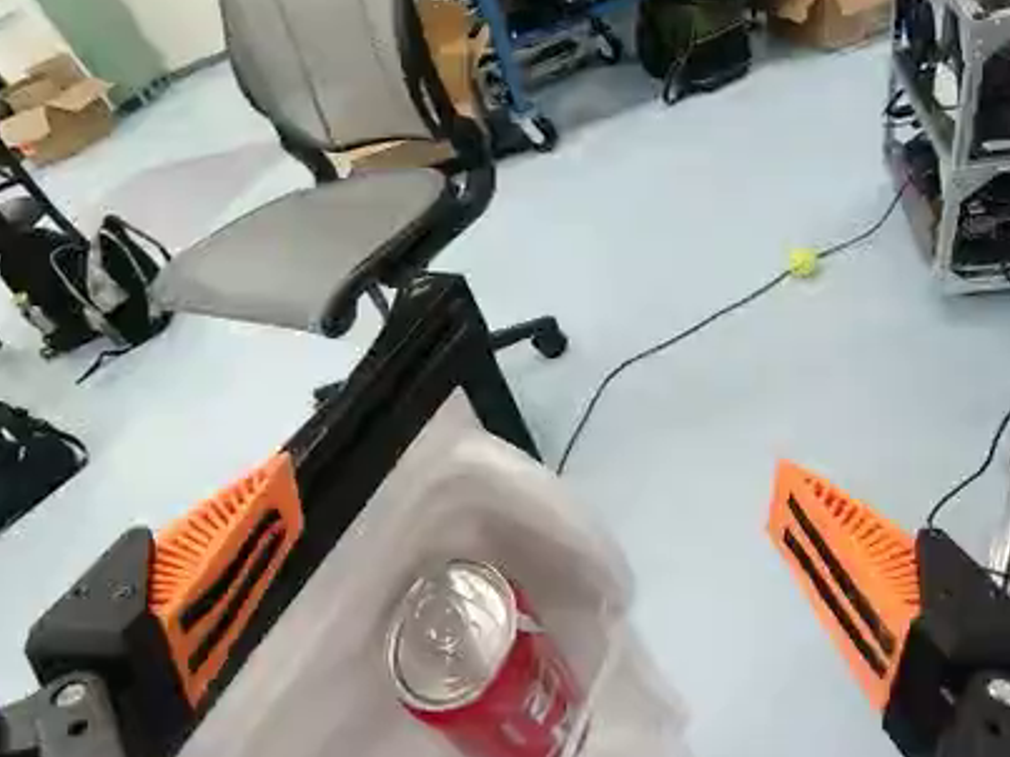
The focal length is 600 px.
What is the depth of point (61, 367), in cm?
224.5
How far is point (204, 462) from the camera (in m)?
1.575
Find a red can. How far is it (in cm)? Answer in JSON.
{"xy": [477, 670], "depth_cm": 20.9}
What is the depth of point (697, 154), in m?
1.962
